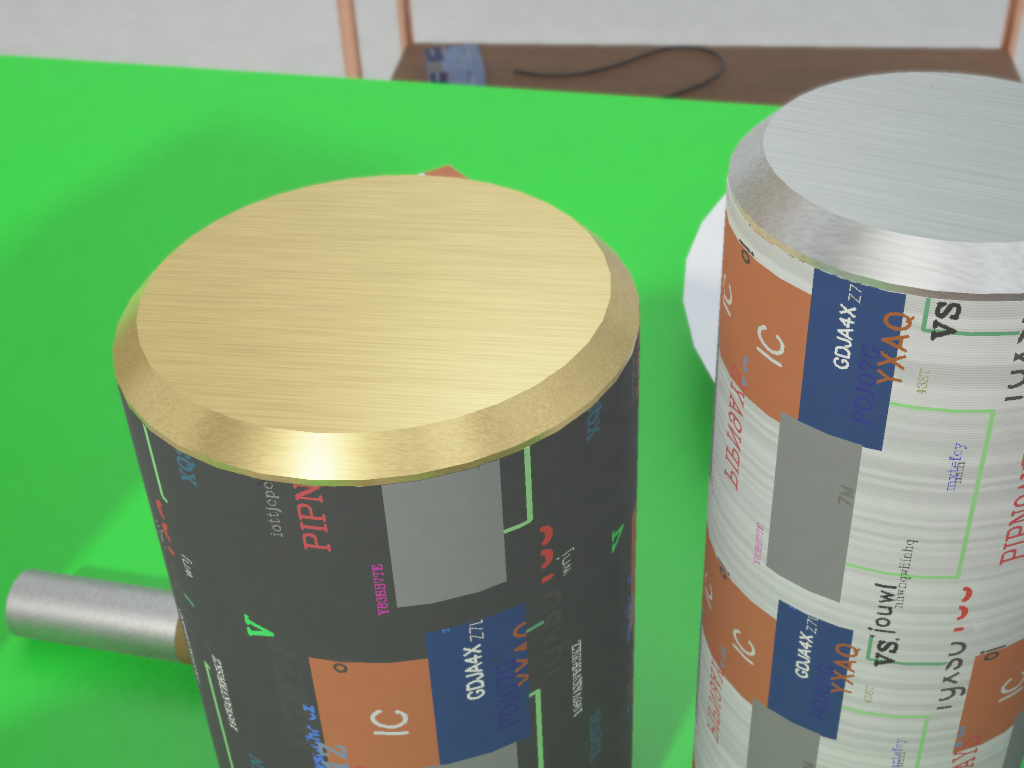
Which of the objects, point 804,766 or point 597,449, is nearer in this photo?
point 597,449

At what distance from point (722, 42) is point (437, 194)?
2553mm

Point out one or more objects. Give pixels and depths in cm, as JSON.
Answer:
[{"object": "battery", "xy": [97, 615], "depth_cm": 27.7}]

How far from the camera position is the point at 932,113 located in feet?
0.567

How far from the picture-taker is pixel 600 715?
0.697 ft

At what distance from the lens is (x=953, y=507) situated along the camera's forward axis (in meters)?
0.165

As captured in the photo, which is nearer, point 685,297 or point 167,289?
point 167,289

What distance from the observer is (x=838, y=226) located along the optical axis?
15.3 cm

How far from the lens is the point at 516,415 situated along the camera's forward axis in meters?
0.168

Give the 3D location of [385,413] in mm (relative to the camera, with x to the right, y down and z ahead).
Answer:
(-16, 4, 167)

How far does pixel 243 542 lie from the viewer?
174 mm

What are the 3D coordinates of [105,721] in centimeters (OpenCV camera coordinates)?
(-8.1, 6.7, 27.0)

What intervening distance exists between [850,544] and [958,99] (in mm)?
59

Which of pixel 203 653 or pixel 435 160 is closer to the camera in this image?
pixel 203 653

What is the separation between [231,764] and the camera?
0.216 metres

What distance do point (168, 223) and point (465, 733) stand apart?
27.8cm

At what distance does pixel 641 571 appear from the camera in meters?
0.298
